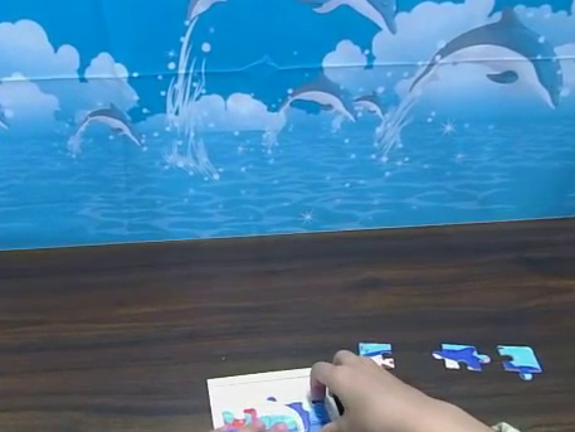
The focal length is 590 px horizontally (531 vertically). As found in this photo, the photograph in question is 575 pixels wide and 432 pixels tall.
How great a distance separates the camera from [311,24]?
1.926ft

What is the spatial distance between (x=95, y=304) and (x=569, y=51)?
578 mm

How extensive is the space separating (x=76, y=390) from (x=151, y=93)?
0.34 meters

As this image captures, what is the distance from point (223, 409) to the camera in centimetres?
53.4

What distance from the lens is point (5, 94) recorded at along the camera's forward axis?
587 mm

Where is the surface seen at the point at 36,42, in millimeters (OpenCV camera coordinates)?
(-247, -192, 553)

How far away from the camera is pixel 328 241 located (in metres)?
0.75

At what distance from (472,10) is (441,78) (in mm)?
76

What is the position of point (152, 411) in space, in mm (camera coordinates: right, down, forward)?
(-123, 197, 530)

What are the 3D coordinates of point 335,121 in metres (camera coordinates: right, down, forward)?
(0.050, -0.115, 0.662)

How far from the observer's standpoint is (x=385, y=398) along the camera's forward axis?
44.6 centimetres

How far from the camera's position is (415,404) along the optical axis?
0.44m

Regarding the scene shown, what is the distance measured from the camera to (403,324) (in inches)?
24.78

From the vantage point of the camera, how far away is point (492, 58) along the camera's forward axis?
639mm

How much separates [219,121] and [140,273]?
231 mm

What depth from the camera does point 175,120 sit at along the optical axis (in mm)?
635
